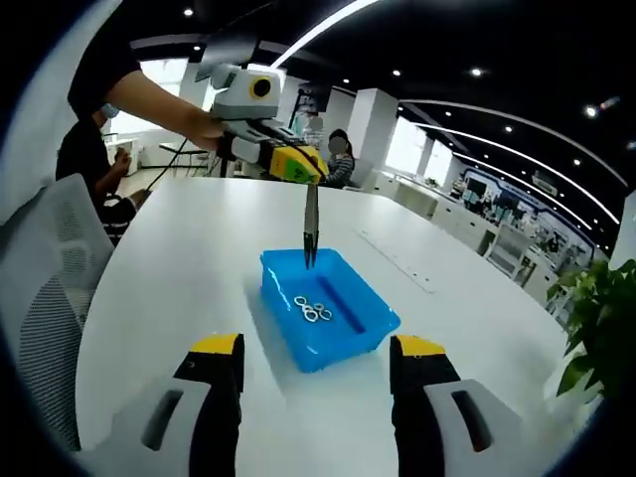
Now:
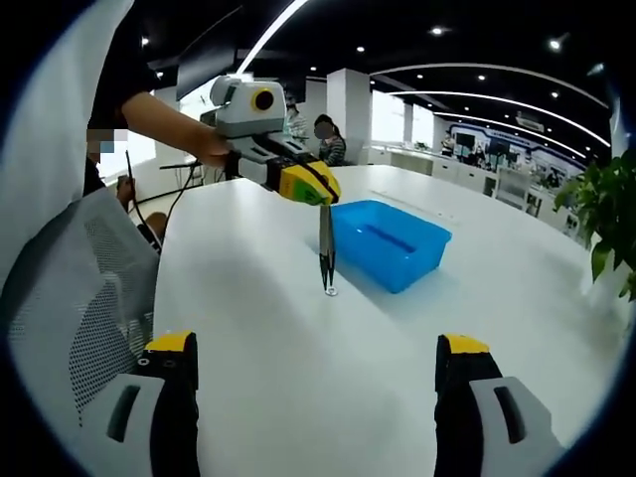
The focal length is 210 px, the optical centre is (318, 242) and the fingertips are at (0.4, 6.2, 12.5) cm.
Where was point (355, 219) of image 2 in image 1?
[300, 271]
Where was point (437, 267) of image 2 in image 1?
[373, 350]
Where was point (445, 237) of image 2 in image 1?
[393, 323]
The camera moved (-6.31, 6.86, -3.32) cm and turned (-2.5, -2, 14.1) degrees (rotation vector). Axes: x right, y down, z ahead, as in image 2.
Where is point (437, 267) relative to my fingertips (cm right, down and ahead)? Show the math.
Match in image 1: (373, 350)
Lens distortion: too large to triangulate
Depth by eye ≈ 26.9 cm
Right of the camera ≈ 17.3 cm
Down from the camera ≈ 3.7 cm
From the fingertips = (right, down, depth) − fingertips = (17.3, 3.7, 26.9) − (0.4, 6.2, 12.5) = (16.9, -2.5, 14.4) cm
Would closing now pinch that exact spot? no
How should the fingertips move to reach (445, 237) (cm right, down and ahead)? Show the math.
Match in image 1: (393, 323)
Lens distortion: too large to triangulate
Depth by eye ≈ 24.6 cm
Right of the camera ≈ 17.1 cm
Down from the camera ≈ -0.7 cm
From the fingertips = (right, down, depth) − fingertips = (17.1, -0.7, 24.6) − (0.4, 6.2, 12.5) = (16.7, -6.9, 12.1) cm
Would closing now pinch that exact spot? no
